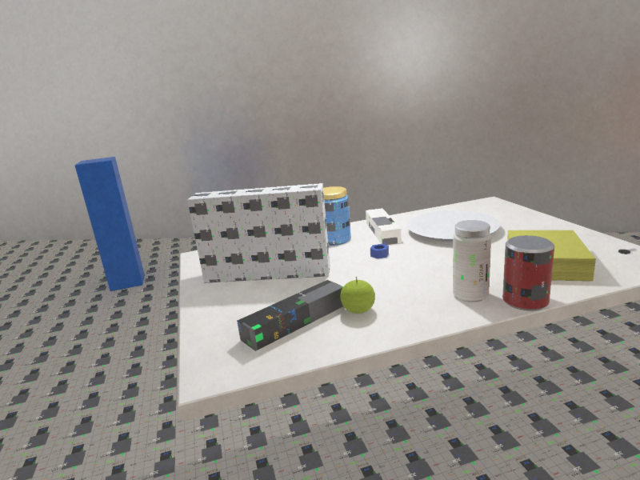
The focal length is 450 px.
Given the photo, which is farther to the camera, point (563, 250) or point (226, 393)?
point (563, 250)

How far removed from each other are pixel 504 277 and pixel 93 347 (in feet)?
7.740

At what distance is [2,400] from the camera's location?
6.827 feet

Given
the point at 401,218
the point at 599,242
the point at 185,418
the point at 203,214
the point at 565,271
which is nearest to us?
the point at 185,418

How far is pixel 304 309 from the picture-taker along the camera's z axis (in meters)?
0.755

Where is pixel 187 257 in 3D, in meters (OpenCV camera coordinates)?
(-0.337, 0.044, 1.135)

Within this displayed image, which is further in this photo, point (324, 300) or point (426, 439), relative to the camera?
point (426, 439)

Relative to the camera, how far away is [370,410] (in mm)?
1794

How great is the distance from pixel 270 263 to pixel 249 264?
45 millimetres

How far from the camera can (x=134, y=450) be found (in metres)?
1.709

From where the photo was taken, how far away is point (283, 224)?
913mm

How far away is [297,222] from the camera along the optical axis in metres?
0.909

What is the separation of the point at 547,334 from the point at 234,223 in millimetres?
1866

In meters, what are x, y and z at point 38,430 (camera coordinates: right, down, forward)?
(-1.179, 0.797, 1.868)

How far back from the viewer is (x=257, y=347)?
0.706 meters

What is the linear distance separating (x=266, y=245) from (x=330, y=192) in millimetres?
242

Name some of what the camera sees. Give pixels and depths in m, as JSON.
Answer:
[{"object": "box", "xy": [383, 226], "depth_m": 1.097}, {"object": "nut", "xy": [379, 251], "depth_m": 1.005}, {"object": "can", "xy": [528, 272], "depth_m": 0.718}, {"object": "jar", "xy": [337, 215], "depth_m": 1.085}]

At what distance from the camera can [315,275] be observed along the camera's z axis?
37.30 inches
